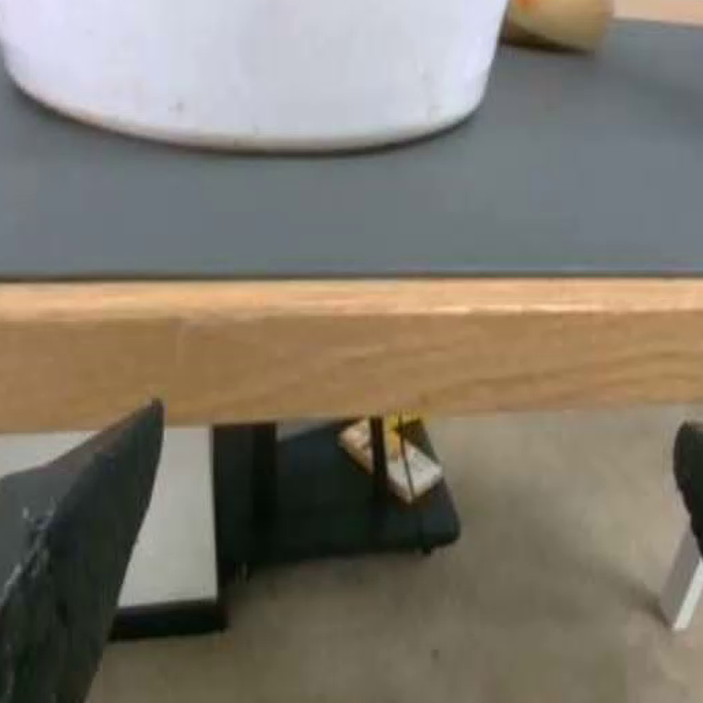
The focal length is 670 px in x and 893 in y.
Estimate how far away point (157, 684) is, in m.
1.017
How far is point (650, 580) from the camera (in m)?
1.259
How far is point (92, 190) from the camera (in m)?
0.188
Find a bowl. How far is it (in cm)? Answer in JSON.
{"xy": [257, 45], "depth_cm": 19.3}
